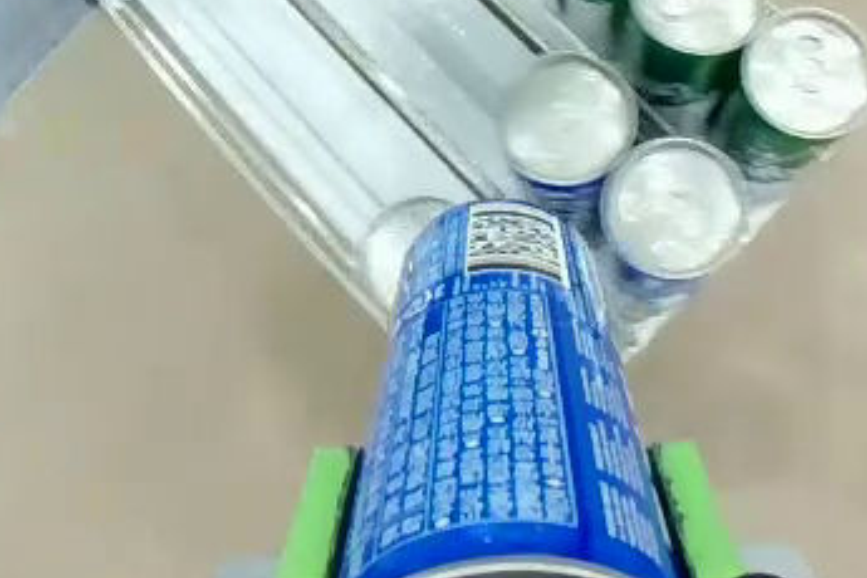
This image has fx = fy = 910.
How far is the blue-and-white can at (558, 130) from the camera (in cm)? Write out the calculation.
Physical size: about 4.7 cm
Edges: (506, 108), (622, 158)
Apparent size = sqrt((622 - 506)^2 + (158 - 108)^2) = 126 px
Distance from the camera = focal length * physical size / apparent size = 910 * 4.7 / 126 = 33.9 cm
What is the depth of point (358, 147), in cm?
48.3
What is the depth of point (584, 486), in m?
0.116
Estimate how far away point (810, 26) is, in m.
0.329
